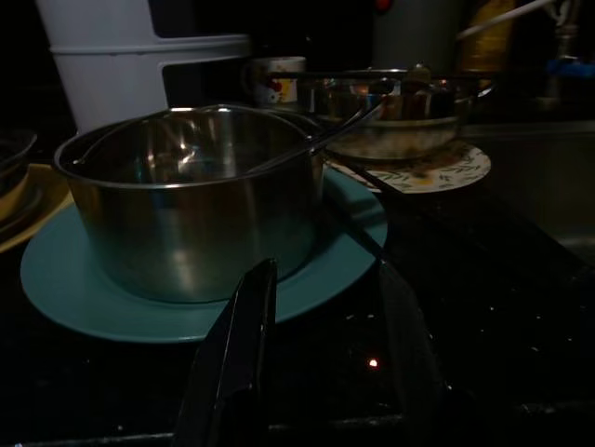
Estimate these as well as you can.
> I'd like the distance from the camera to the point at (x=395, y=131). Round it.
~33 cm
> What is the true 3D distance from the point at (x=178, y=287) to the point at (x=33, y=287)? Round it.
~7 cm
> From this vantage point, how far off is the point at (x=169, y=69)? Round it.
~41 cm
> What distance is the point at (x=33, y=287) from the camera at? Round it.
~18 cm
> What distance separates the point at (x=113, y=225) from the camera? Round it.
~18 cm
> Is the point at (x=49, y=221) or the point at (x=178, y=287) the nearer one?
the point at (x=178, y=287)
> Next, the distance between the point at (x=113, y=225) and the point at (x=169, y=69). Round it.
~29 cm
> Estimate the camera's range to the point at (x=388, y=101). Round it.
~32 cm
